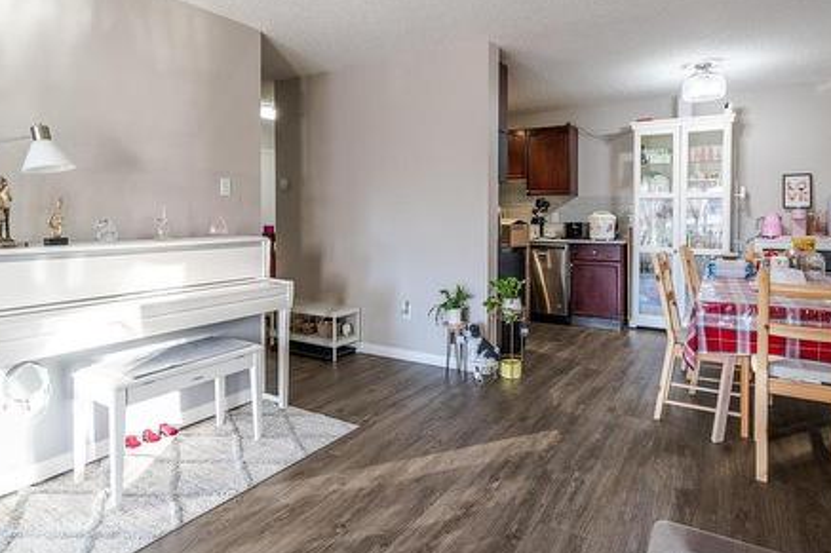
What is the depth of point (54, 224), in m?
2.283
